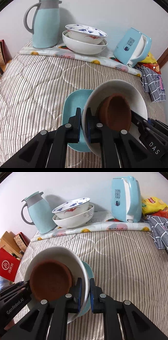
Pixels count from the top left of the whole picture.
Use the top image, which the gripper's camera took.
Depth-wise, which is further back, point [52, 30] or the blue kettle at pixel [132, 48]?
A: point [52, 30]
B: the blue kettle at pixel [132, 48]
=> B: the blue kettle at pixel [132, 48]
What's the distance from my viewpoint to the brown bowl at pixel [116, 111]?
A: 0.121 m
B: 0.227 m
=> A: 0.121 m
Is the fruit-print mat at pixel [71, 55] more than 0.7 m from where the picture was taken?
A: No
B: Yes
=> A: No
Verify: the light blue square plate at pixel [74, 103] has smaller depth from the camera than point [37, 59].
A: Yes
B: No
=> A: Yes
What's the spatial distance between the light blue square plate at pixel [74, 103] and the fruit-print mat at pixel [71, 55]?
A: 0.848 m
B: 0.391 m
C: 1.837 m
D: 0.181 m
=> D: 0.181 m
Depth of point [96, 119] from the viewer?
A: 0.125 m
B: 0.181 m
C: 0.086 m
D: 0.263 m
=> C: 0.086 m
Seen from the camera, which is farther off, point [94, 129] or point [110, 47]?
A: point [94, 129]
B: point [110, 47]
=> B: point [110, 47]
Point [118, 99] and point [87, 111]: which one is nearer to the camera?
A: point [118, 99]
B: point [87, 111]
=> B: point [87, 111]
